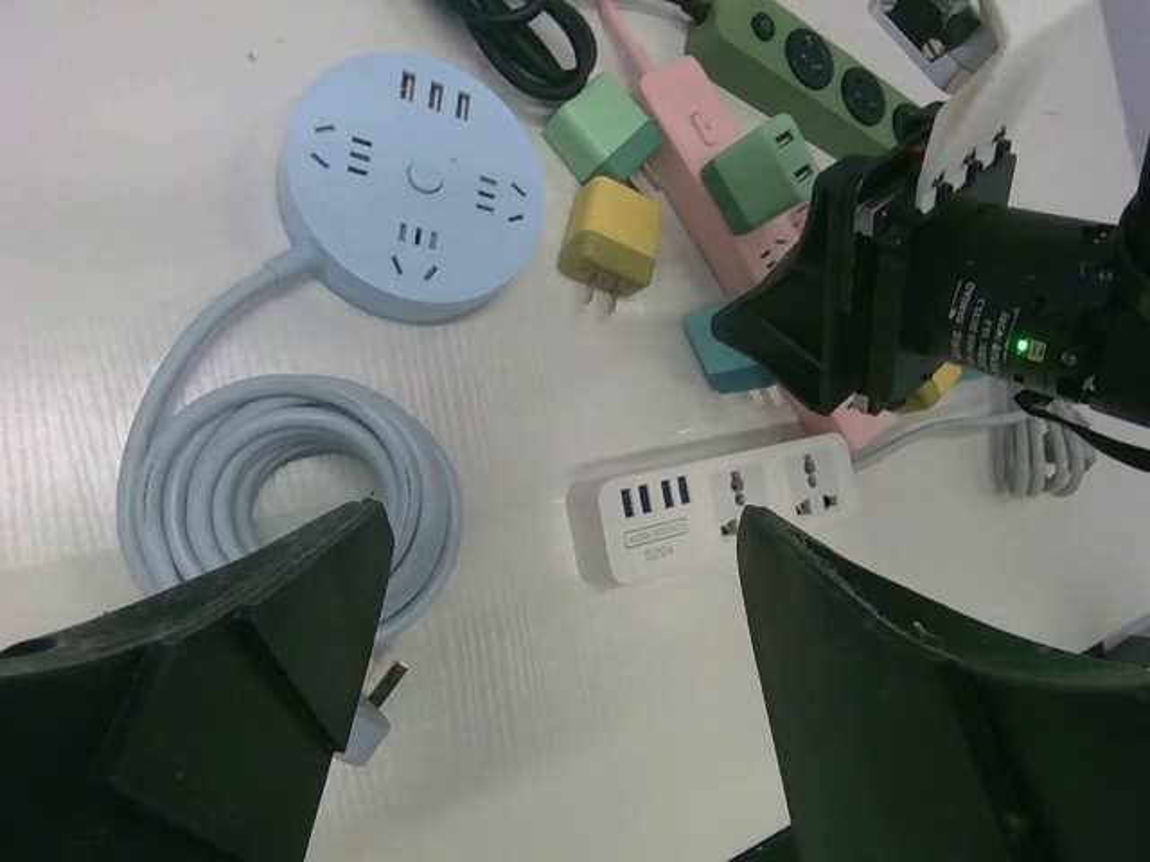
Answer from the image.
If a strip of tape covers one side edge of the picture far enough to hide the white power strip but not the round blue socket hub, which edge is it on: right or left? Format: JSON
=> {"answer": "right"}
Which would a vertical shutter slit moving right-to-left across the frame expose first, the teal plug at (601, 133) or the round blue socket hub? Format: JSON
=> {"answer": "the teal plug"}
